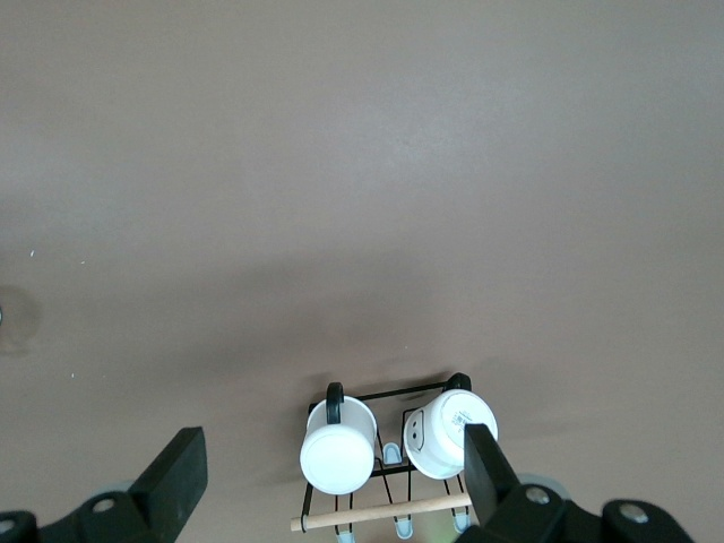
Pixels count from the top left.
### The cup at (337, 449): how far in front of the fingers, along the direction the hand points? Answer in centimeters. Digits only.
31.1

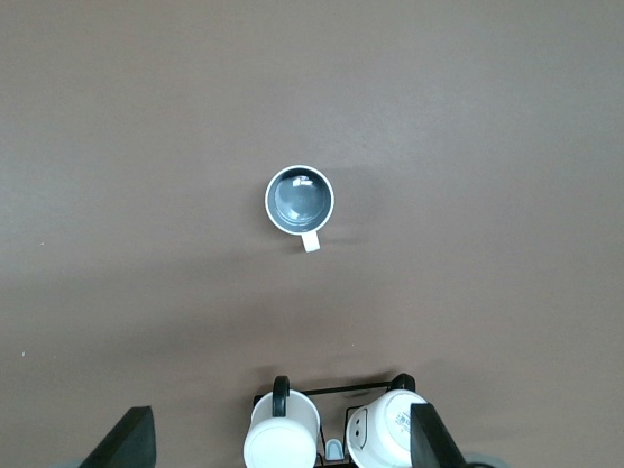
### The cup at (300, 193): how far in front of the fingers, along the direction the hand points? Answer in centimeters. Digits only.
41.8

